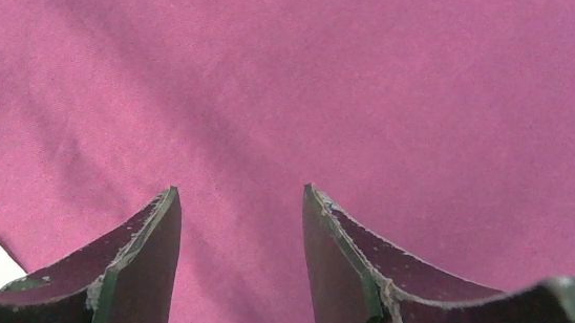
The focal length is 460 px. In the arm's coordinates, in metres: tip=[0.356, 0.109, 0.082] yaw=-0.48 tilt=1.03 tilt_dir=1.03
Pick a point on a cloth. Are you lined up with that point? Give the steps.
Cloth: pixel (412, 50)
Where the gripper would land if lowered vertically: (226, 203)
Error right in the image ~ 0.097 m
Error up in the image ~ 0.080 m
Image right, in the arm's axes = (cos(yaw), sin(yaw)) = (cos(-0.48), sin(-0.48)) = (0.887, -0.462)
Image up, in the arm's axes = (-sin(yaw), cos(yaw)) = (0.462, 0.887)
Move = error right * image right + error up * image up = 0.097 * (0.887, -0.462) + 0.080 * (0.462, 0.887) = (0.123, 0.026) m
New position = tip + move = (0.356, 0.109) + (0.123, 0.026) = (0.479, 0.135) m
Distance to move = sqrt(0.123**2 + 0.026**2) = 0.126 m
Lined up (within 0.02 m)? 0.126 >= 0.02, so no
